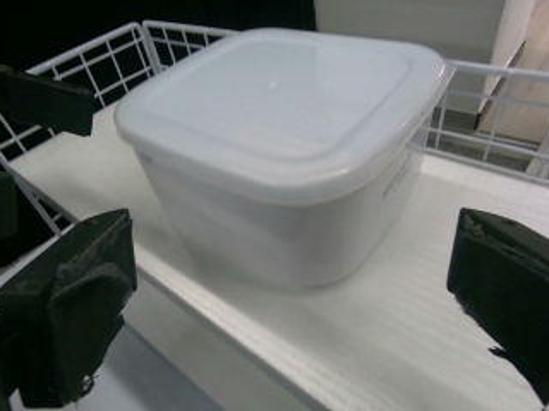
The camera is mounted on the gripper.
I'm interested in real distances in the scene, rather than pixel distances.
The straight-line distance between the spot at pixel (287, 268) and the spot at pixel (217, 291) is 0.035 m.
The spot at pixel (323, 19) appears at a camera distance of 1.659 m.
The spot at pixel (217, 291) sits 0.166 m from the camera.
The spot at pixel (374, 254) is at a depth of 0.171 m.
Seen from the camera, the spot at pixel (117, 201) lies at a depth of 0.223 m.
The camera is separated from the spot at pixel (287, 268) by 0.155 m.
